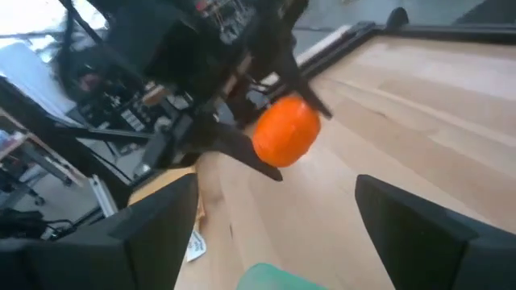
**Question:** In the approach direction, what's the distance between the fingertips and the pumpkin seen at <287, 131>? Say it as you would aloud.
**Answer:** Eight centimetres

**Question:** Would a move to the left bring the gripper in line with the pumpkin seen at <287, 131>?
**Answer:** Nope

